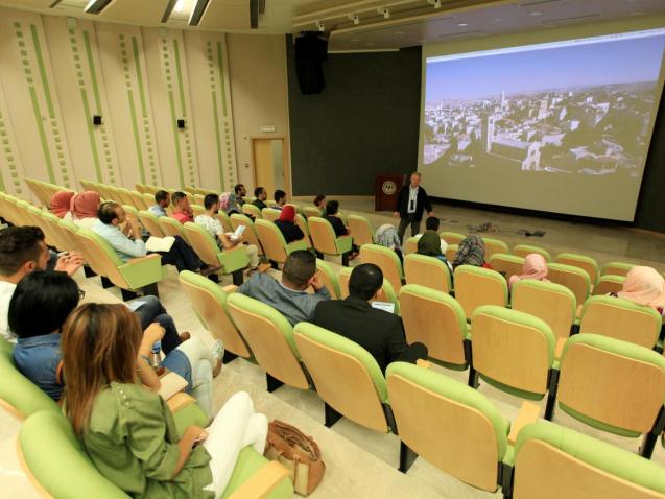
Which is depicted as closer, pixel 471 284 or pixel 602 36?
pixel 471 284

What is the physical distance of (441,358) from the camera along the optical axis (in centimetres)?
290

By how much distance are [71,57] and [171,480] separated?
1086 centimetres

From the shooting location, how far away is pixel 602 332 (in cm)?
281

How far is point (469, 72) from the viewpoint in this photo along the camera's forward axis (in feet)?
31.3

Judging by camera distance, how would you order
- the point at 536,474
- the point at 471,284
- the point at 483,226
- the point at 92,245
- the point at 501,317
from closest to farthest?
the point at 536,474 < the point at 501,317 < the point at 471,284 < the point at 92,245 < the point at 483,226

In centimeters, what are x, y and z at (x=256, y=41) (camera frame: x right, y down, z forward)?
(-212, -582, 1138)

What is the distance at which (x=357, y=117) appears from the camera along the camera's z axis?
475 inches

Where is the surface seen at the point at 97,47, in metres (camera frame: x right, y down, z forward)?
(-5.50, -4.74, 9.63)

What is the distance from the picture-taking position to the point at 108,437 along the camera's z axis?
1.29m

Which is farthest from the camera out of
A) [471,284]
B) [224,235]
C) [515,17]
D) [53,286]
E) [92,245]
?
[515,17]

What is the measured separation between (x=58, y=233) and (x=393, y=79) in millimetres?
9486

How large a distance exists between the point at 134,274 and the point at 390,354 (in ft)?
9.92

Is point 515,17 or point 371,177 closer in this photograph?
point 515,17

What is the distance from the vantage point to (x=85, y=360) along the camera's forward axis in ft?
4.41

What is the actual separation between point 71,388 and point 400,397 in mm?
1228

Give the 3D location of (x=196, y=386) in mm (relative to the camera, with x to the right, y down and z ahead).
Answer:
(-793, 803, 2390)

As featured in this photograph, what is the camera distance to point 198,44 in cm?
1082

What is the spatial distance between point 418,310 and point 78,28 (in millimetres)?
10648

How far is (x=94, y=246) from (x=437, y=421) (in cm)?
367

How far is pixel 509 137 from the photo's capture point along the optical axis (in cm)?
921

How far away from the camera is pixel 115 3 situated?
8094 mm

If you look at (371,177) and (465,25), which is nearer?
(465,25)
